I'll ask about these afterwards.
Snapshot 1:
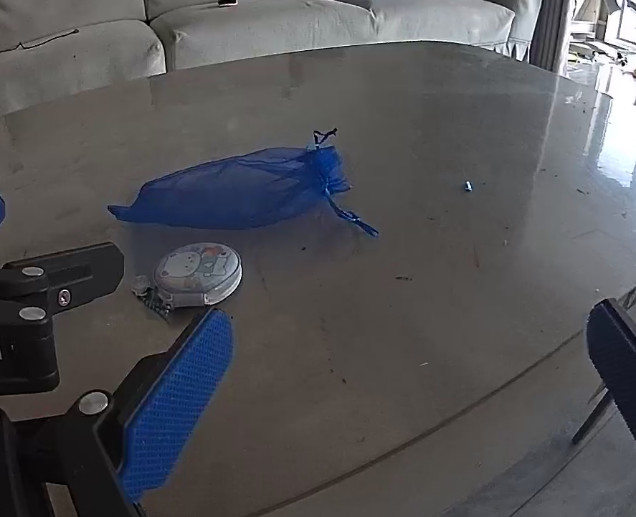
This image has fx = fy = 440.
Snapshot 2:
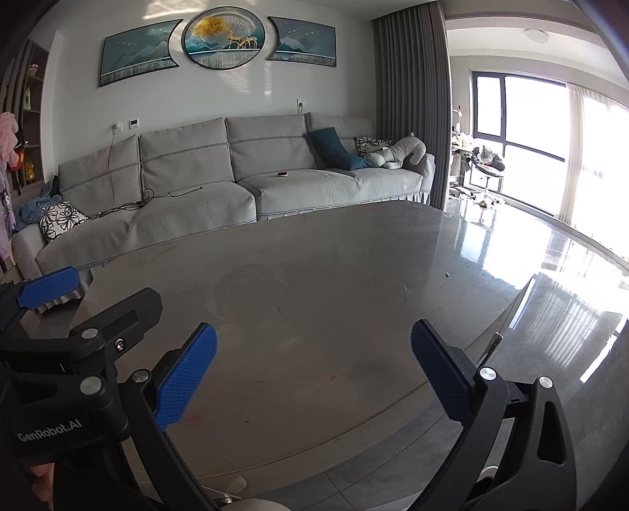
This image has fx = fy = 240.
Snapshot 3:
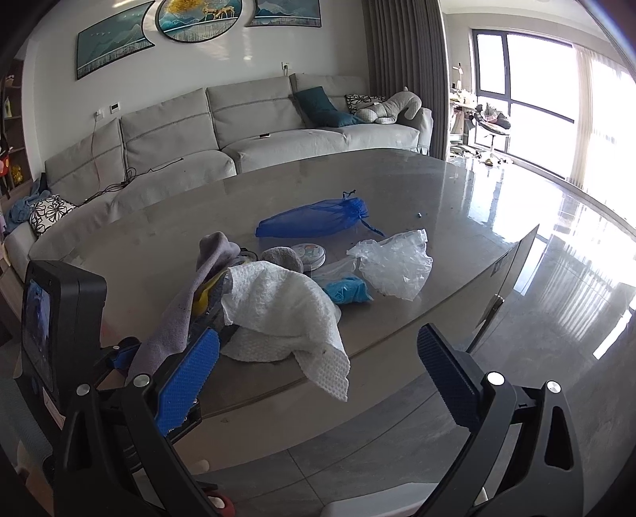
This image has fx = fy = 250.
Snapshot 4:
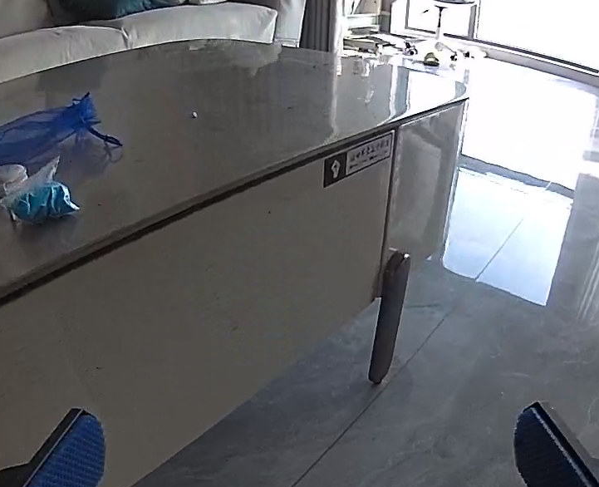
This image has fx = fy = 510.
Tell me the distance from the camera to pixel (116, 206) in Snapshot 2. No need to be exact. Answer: 1.22 metres.
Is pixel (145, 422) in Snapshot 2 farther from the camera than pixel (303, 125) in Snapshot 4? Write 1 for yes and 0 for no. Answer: 0
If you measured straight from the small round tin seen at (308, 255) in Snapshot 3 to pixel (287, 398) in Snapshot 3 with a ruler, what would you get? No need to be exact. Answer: 0.17 metres.
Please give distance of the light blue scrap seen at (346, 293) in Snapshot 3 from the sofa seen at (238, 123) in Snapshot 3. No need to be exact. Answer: 1.79 metres.
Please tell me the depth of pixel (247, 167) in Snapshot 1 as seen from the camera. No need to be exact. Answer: 0.33 metres.
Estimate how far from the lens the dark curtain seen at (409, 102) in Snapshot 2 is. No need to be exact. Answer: 1.99 metres.
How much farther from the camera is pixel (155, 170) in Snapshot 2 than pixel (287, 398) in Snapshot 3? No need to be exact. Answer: 1.17 metres.
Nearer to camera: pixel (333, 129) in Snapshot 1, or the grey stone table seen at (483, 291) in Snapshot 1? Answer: The grey stone table seen at (483, 291) in Snapshot 1.
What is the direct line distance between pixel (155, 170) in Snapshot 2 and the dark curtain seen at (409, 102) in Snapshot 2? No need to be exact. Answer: 2.42 metres.
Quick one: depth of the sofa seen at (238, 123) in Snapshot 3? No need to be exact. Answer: 1.54 metres.
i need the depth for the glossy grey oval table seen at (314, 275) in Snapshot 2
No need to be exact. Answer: 0.48 metres.
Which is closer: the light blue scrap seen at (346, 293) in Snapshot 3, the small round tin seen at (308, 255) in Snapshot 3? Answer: The light blue scrap.
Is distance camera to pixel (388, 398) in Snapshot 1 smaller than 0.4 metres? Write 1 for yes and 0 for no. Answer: 1
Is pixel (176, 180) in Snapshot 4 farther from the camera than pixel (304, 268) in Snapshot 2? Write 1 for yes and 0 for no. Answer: 0
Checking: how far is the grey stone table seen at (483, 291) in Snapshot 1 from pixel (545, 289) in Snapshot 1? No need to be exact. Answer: 0.04 metres.
